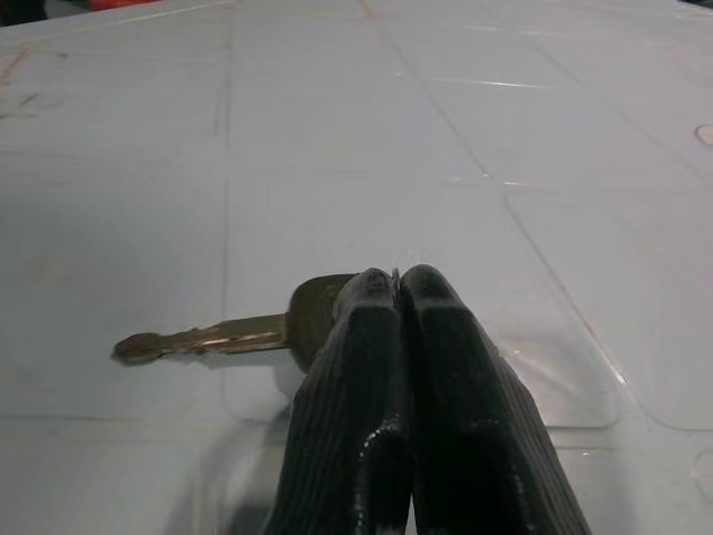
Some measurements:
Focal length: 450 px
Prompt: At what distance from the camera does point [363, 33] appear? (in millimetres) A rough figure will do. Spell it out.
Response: three hundred thirty-five millimetres

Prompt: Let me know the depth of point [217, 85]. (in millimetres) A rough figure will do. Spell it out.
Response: two hundred fifty millimetres

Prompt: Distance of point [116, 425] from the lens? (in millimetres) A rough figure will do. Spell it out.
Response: one hundred nine millimetres

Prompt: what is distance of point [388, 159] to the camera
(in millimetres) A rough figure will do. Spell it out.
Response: two hundred eight millimetres

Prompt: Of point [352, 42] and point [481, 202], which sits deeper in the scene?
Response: point [352, 42]

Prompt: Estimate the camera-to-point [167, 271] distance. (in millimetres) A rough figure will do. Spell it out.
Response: one hundred forty-five millimetres

